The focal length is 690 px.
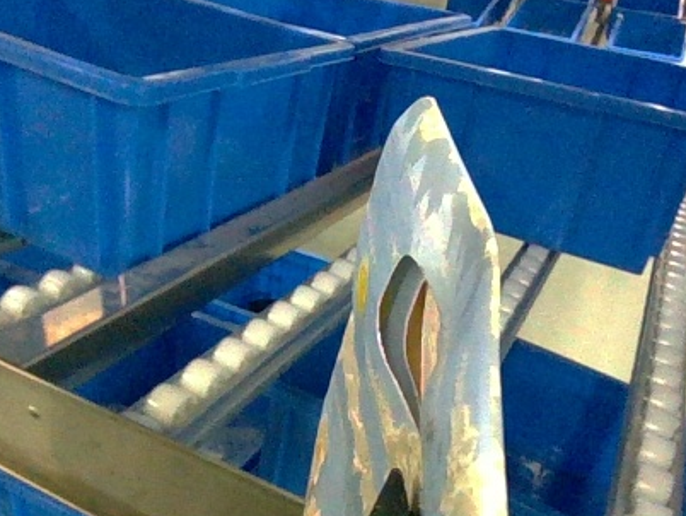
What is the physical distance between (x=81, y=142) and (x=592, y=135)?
0.504 m

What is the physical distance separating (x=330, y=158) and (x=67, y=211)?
12.11 inches

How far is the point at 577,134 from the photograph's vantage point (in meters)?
0.734

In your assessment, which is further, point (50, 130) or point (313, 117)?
point (313, 117)

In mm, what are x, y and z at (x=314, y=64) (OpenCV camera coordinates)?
(-26, -179, 664)

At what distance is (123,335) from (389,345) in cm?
43.5

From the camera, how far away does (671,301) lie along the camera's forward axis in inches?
31.12

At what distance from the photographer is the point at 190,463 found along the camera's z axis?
0.361 meters

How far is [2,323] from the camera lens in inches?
19.18

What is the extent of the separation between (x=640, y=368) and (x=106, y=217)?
1.669 ft

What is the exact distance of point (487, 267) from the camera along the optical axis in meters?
0.080

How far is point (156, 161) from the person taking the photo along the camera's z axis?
20.67 inches

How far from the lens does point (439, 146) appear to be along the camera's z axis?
107mm

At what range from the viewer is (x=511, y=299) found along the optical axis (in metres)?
0.784

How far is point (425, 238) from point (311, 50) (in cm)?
58.9

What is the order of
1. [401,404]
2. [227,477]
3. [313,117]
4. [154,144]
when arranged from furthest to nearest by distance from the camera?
[313,117] > [154,144] > [227,477] > [401,404]

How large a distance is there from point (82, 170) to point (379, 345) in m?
0.463

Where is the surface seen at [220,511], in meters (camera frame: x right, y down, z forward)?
(-0.067, 0.139, 0.361)

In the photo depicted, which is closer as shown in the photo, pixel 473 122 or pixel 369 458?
pixel 369 458

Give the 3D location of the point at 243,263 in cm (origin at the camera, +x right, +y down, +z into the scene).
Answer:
(-9.0, 0.7, 62.5)

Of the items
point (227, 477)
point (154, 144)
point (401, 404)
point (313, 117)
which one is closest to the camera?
point (401, 404)

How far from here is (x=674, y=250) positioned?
901 mm
